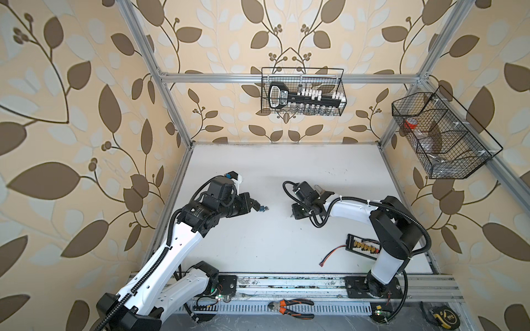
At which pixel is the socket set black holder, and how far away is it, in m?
(310, 98), 0.840 m
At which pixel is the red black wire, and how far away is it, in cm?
(328, 255), 82.3 cm
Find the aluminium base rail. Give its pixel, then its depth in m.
(325, 295), 0.741 m
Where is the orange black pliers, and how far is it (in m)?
(280, 306), 0.703 m
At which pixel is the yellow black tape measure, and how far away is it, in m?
(447, 317), 0.665 m
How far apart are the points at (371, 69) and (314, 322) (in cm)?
103.6
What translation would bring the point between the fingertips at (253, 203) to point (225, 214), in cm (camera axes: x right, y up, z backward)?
-6.9, -0.3, 15.3
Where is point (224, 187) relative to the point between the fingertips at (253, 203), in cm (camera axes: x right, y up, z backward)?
-6.3, 7.8, 18.7
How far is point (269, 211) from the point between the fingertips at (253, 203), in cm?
22.7
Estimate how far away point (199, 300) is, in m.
0.724
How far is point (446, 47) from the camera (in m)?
0.813
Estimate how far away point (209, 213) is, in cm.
50.6
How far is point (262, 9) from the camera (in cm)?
75.2
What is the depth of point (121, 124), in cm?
73.4
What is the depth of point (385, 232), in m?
0.476
